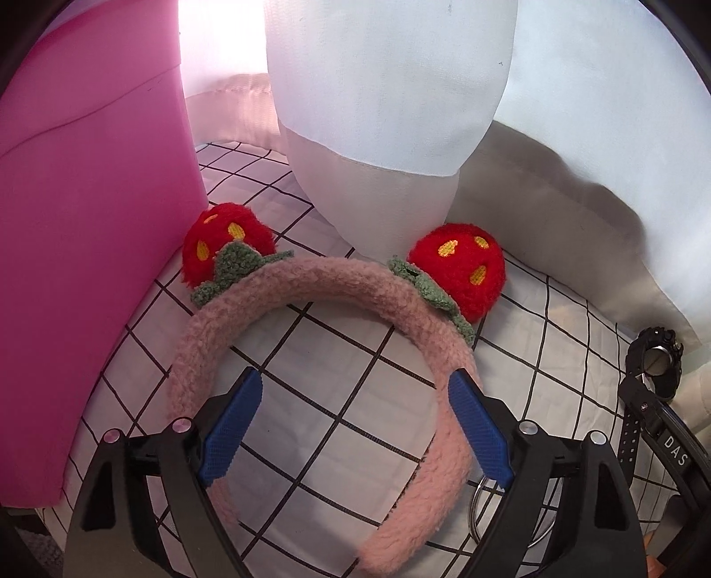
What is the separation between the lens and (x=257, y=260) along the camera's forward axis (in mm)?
138

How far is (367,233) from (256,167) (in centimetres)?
14.5

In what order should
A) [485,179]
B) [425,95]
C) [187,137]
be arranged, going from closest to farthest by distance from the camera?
[425,95]
[187,137]
[485,179]

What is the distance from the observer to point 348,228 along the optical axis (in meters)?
0.17

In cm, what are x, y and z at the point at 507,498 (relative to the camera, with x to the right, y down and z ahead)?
(3.6, 4.7, 4.4)

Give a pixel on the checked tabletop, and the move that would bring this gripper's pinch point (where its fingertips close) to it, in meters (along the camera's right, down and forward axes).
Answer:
(338, 355), offset (-0.009, -0.005, 0.010)

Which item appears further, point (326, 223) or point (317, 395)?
point (326, 223)

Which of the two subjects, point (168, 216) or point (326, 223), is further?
point (326, 223)

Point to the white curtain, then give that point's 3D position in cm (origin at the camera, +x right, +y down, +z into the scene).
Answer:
(387, 88), at (1.3, -8.8, 8.9)

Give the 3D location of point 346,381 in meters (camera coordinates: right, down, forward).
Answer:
(-0.005, 0.042, 0.134)

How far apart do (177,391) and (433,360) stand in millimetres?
133

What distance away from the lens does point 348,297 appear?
149mm

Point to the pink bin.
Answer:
(88, 222)

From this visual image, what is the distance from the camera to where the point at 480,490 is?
0.345ft

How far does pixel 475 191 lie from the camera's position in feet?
0.55

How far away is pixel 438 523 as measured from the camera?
0.282ft

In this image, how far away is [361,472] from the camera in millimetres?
111

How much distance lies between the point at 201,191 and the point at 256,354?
0.13 m

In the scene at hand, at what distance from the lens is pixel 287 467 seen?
0.11 meters

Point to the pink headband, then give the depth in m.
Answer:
[320, 284], 0.144 m

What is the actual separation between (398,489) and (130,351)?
17.8 cm
